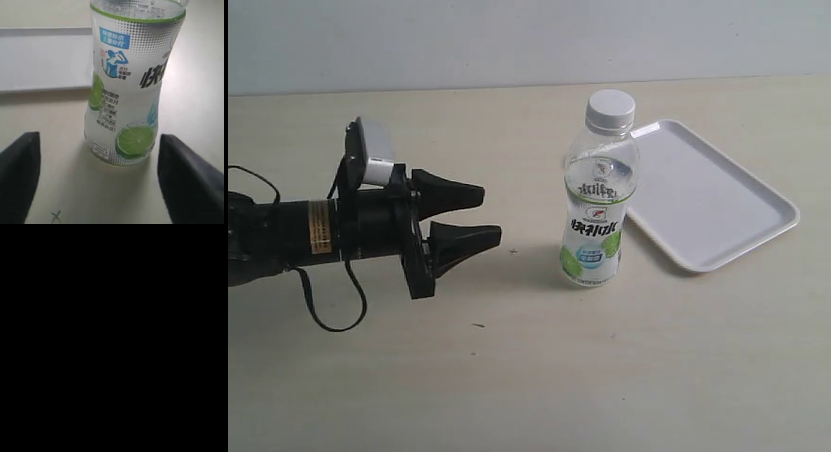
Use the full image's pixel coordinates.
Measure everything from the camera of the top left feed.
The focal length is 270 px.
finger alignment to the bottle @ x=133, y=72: Right 2 centimeters and up 1 centimeter
